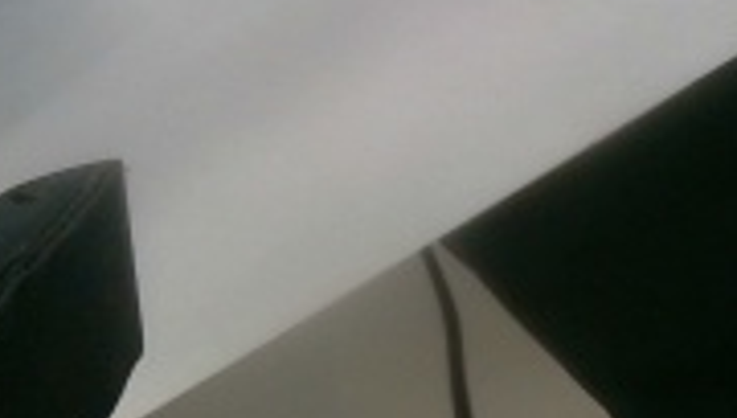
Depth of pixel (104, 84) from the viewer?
Close to 24.7 centimeters.
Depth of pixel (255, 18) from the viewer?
Close to 23.6 centimeters.
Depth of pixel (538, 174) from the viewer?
Close to 24.5 centimeters.
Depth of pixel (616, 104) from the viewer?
Close to 23.5 centimeters.
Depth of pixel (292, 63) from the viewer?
Close to 24.0 centimeters.
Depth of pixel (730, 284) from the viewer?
Close to 32.8 centimeters.
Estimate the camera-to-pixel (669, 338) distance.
34.0 centimeters from the camera.
